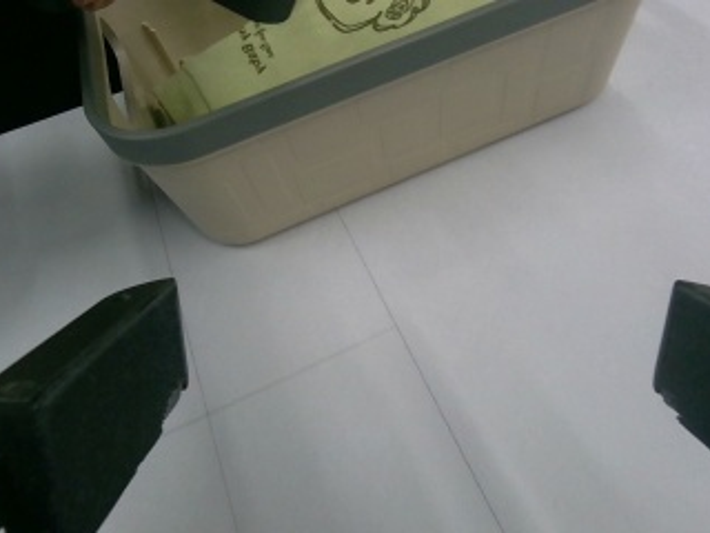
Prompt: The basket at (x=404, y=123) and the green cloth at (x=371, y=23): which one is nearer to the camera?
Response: the basket

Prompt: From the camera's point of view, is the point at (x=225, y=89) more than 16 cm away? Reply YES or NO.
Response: YES

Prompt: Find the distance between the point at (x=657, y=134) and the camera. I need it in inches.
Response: 9.7 in

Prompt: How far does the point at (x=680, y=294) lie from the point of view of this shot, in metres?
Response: 0.082 m

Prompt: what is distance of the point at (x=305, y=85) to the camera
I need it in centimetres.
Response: 17.9 cm

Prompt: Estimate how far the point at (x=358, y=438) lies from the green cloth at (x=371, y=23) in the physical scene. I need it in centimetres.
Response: 22.9 cm

